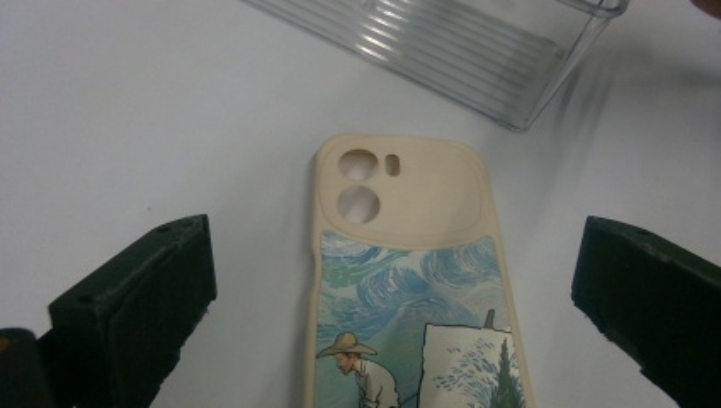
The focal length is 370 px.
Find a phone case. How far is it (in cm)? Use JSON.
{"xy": [407, 281], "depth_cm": 14.3}
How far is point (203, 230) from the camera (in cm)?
8.0
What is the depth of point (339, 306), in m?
0.14
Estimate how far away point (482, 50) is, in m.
0.23
